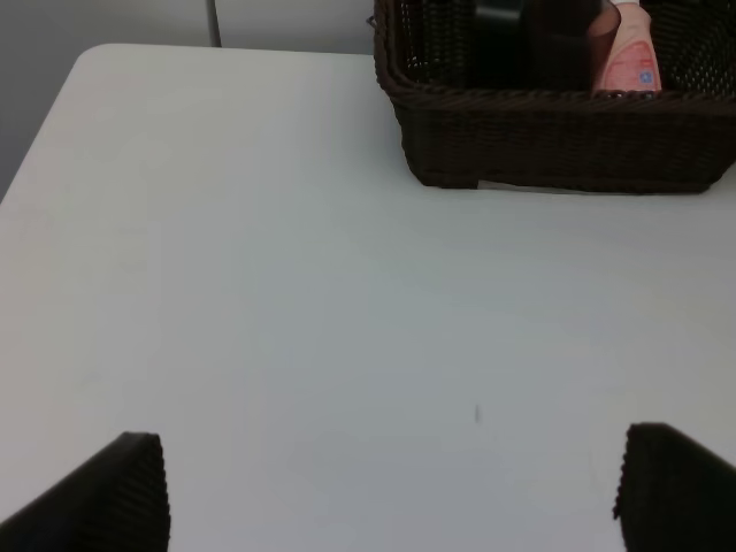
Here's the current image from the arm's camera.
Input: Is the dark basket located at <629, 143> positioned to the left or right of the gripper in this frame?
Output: right
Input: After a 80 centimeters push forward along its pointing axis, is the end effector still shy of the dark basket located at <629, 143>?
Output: no
